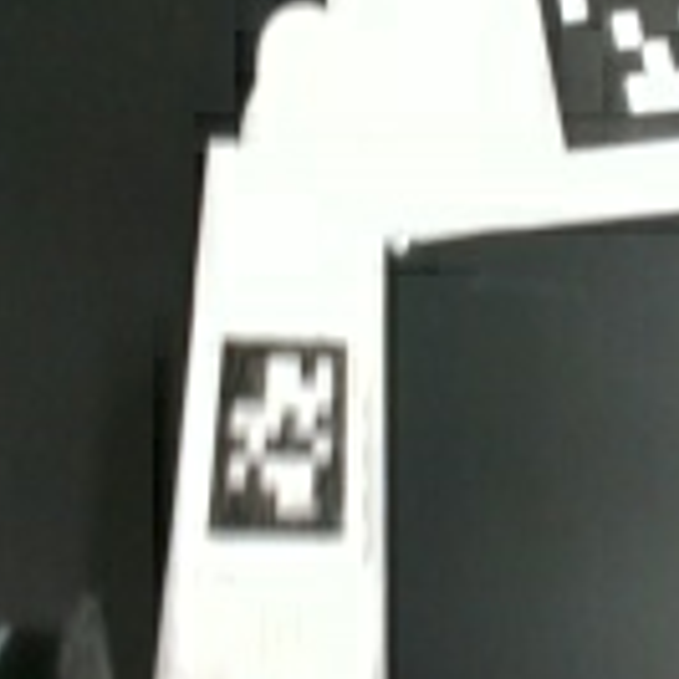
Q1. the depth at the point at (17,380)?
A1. Roughly 6.3 inches from the viewpoint.

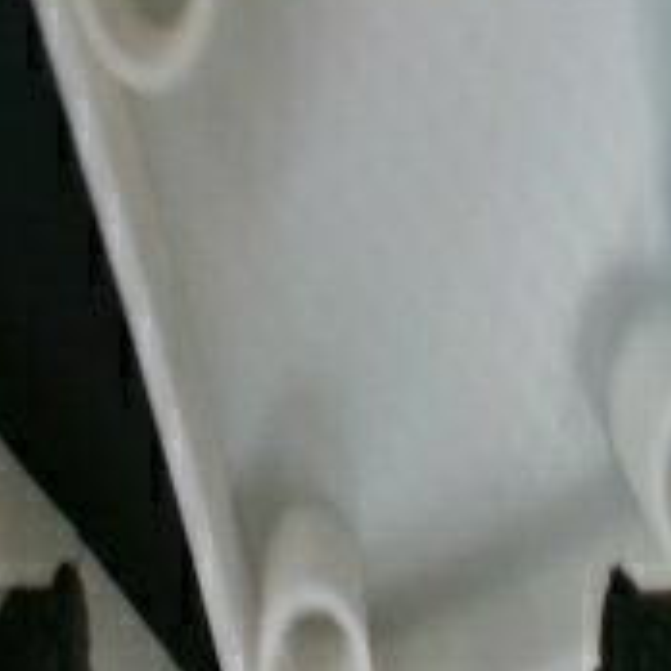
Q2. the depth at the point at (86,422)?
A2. Roughly 7.5 inches from the viewpoint.

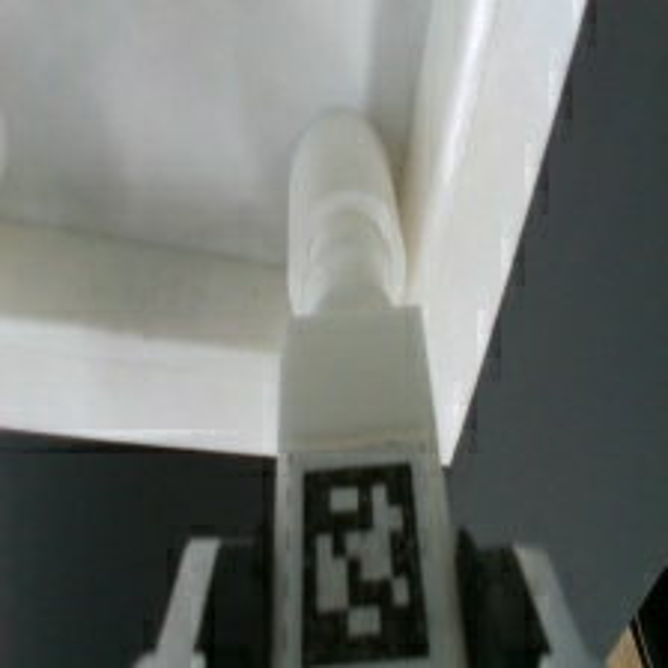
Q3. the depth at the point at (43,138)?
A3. Roughly 5.4 inches from the viewpoint.

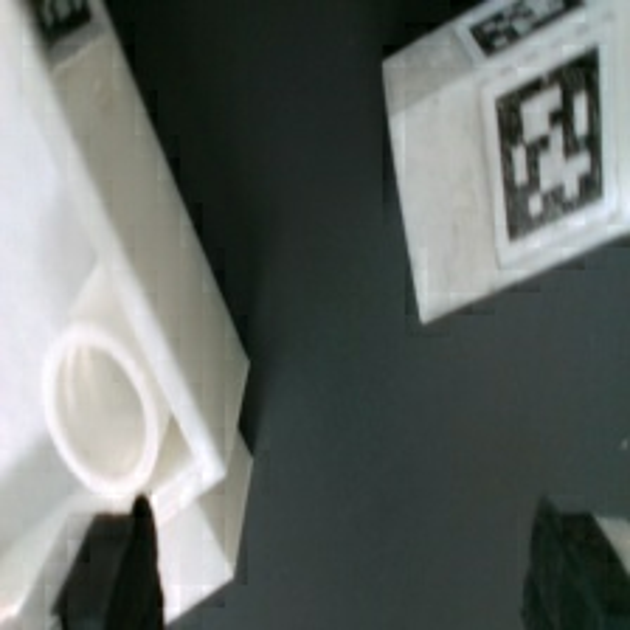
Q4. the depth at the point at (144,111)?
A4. Roughly 5.0 inches from the viewpoint.

